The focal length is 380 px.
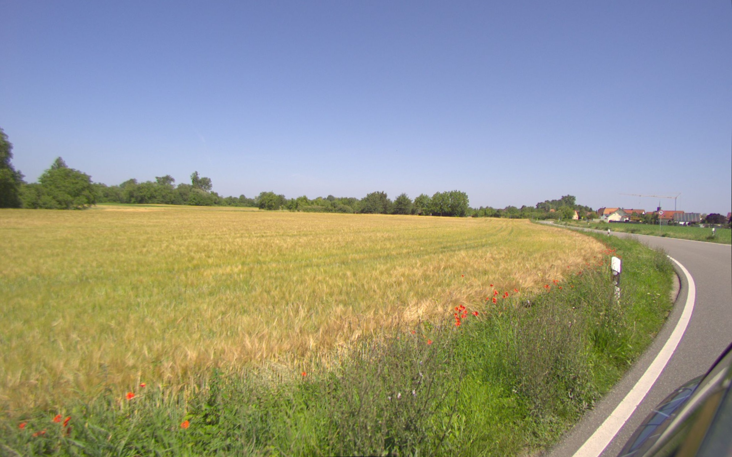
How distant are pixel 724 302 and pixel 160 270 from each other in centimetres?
1296

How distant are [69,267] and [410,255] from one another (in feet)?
35.7

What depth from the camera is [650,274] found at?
8.79 m

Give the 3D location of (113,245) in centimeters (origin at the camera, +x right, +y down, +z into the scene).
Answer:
(-1056, 88, 1609)

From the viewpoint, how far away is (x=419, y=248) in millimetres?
18096

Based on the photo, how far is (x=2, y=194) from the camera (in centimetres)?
7685

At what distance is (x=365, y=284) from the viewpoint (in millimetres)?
8632

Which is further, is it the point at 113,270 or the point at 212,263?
the point at 212,263

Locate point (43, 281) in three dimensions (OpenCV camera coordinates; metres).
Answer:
(-7.78, 1.36, 9.27)

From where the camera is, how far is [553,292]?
797cm

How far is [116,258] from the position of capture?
1234 cm

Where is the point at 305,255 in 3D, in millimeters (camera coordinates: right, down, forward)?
(-2139, 1171, 14493)

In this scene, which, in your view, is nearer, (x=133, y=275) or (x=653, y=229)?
(x=133, y=275)

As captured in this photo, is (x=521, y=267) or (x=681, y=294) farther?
(x=521, y=267)

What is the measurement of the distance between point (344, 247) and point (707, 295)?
1233 centimetres

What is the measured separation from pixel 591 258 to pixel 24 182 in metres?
96.5

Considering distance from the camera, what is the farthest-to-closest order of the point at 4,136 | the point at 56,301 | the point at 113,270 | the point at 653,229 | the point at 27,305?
the point at 4,136 > the point at 653,229 > the point at 113,270 > the point at 56,301 > the point at 27,305

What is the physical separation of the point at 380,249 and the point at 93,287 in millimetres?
11402

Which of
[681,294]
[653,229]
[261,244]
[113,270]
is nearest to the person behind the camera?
[681,294]

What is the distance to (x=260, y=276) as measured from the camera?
9463 mm

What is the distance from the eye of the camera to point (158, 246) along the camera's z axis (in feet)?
48.6

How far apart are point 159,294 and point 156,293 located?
67mm

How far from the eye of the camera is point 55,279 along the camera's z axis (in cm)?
943
